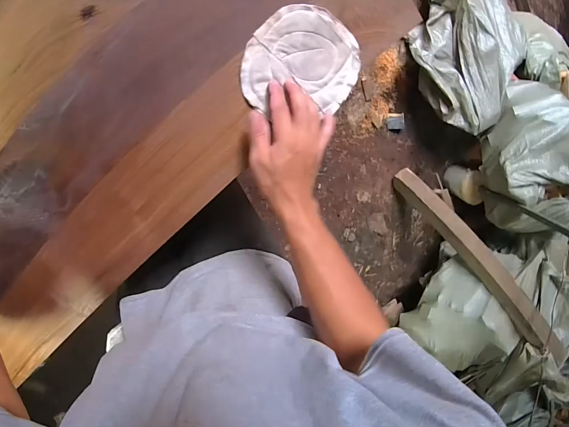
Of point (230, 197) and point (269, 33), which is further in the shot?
point (230, 197)

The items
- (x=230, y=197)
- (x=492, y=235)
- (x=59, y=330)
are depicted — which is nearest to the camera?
(x=59, y=330)

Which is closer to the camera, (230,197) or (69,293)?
(69,293)

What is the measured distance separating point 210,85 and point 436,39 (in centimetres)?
126.1

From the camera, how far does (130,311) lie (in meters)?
0.51

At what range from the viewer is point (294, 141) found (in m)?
0.41

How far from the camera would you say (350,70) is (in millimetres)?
456

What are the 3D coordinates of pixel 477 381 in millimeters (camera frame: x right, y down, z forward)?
(1042, 833, 1425)

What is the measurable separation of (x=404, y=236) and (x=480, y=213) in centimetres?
48.7

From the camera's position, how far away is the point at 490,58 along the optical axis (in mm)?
1238

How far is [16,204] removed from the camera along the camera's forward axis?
35.3cm

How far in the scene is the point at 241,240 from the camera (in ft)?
2.02

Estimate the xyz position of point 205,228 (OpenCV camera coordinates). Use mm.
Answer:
(-148, 27, 638)

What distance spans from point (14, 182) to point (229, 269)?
35.6cm

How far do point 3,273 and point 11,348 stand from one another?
16.6cm

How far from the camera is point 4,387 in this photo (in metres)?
0.28

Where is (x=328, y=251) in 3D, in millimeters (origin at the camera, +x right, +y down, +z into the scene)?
(53, 45, 413)

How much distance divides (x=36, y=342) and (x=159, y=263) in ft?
0.91

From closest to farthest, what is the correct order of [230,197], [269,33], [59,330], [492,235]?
[269,33]
[59,330]
[230,197]
[492,235]

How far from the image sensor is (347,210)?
1612 millimetres

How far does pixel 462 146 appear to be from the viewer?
164.8 centimetres

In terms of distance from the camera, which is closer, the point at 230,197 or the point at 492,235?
the point at 230,197

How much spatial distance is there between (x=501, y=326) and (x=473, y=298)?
0.656 ft
